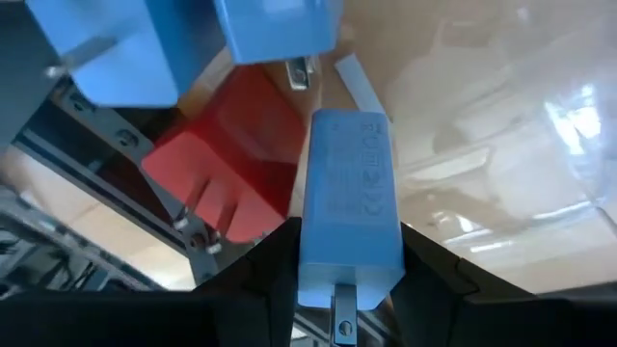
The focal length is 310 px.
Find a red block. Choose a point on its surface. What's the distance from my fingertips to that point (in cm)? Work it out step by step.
Where the fingertips would meet: at (340, 231), depth: about 11.0 cm
Red block: at (229, 153), depth: about 9.4 cm
Ahead = object depth - fingertip depth = 9.4 - 11.0 = -1.6 cm
Right of the fingertips: about -3.5 cm
Down from the fingertips: about -2.6 cm
Straight-line distance = sqrt(ahead^2 + right^2 + down^2) = sqrt((-1.6)^2 + (-3.5)^2 + (-2.6)^2) = 4.6 cm
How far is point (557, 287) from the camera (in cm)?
22.8
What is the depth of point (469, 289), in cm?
6.0
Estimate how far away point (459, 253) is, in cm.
20.5
